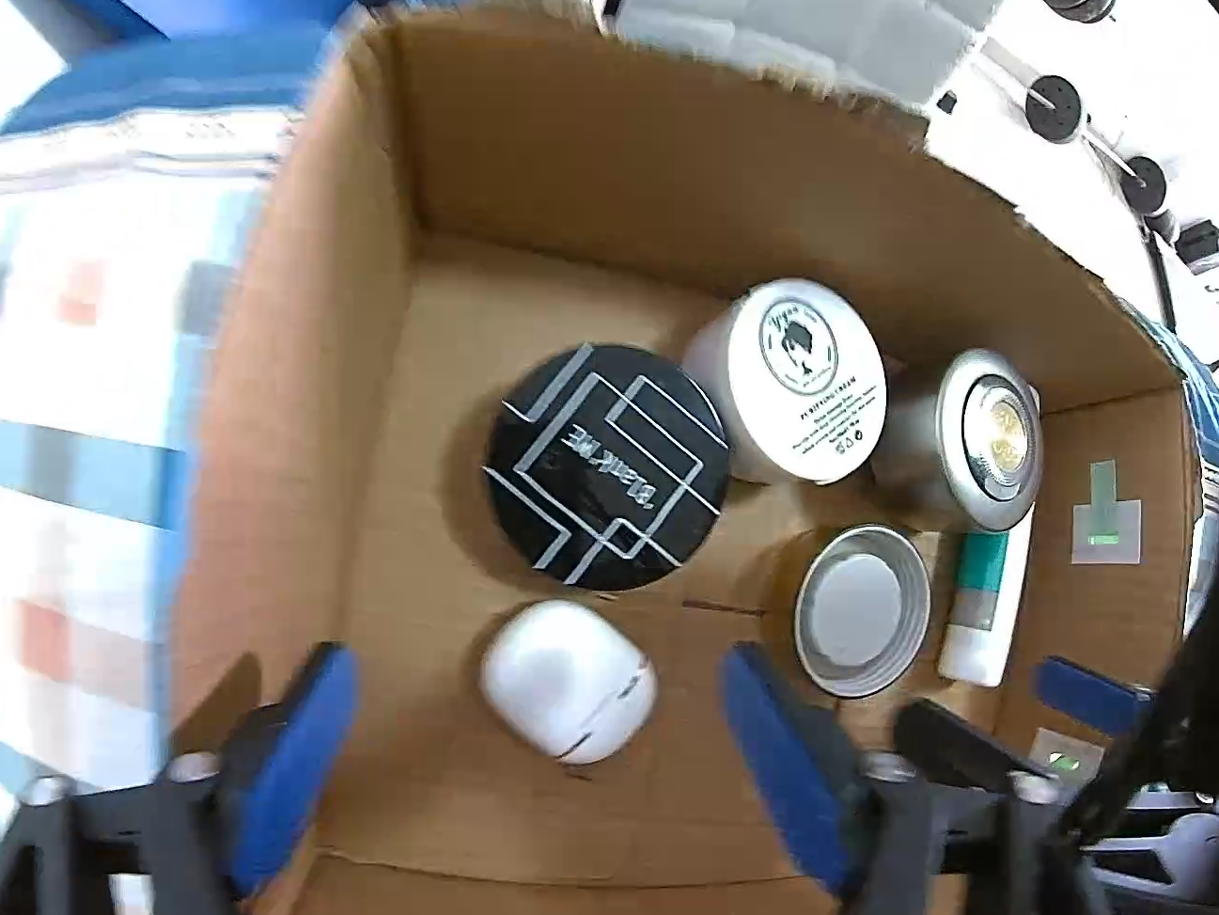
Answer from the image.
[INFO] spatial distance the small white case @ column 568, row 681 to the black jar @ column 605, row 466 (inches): 2.5
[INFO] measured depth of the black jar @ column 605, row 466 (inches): 6.3
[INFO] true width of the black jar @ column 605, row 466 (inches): 2.8
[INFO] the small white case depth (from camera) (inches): 6.4
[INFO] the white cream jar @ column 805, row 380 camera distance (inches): 6.3
